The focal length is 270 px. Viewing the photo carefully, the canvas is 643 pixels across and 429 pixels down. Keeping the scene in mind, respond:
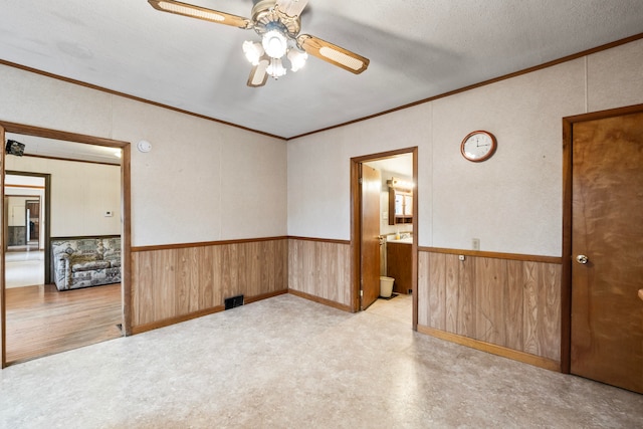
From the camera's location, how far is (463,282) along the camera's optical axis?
282 centimetres

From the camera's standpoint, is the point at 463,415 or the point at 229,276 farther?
the point at 229,276

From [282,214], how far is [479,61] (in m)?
3.33

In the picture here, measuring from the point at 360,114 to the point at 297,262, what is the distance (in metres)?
2.48

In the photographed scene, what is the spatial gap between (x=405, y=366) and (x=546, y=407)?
96cm

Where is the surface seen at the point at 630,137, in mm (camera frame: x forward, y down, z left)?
(2041, -578, -2308)

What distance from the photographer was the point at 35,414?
1807mm

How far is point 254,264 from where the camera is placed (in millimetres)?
4191

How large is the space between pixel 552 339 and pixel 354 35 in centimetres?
297

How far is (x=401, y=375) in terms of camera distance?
2266 mm

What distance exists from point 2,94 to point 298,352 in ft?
11.4

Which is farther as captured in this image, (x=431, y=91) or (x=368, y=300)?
(x=368, y=300)

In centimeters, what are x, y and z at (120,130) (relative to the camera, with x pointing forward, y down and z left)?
(296, -91, 218)

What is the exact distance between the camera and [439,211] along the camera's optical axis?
2986mm

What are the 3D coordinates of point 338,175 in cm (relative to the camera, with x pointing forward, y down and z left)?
(397, -57, -24)

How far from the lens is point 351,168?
3.81m

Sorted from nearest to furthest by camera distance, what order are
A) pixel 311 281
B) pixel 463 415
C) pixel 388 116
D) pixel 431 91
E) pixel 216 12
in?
pixel 216 12 → pixel 463 415 → pixel 431 91 → pixel 388 116 → pixel 311 281

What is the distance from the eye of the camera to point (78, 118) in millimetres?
2701

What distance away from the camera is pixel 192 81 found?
267cm

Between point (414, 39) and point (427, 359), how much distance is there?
8.84 ft

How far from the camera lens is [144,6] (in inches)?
66.9

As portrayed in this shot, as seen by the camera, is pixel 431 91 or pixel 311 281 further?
pixel 311 281

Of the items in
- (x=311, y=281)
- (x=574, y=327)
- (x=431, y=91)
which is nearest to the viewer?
(x=574, y=327)
